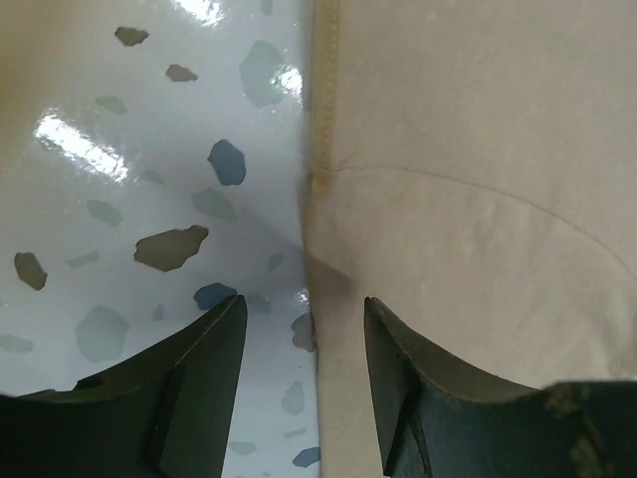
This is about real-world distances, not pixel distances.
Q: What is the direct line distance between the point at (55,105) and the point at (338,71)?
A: 88 millimetres
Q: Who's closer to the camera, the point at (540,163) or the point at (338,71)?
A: the point at (338,71)
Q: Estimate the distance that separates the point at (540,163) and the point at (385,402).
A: 124 millimetres
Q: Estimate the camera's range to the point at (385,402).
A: 100 millimetres
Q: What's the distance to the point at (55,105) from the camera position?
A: 115 millimetres
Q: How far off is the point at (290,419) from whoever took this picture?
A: 177 millimetres
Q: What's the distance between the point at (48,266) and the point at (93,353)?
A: 37 millimetres
